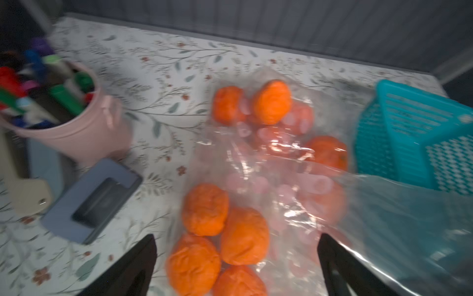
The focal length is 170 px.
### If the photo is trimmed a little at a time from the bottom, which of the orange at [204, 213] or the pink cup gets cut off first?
The orange

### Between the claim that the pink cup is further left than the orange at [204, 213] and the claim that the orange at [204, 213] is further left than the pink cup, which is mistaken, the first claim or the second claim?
The second claim

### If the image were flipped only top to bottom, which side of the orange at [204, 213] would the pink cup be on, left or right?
Left

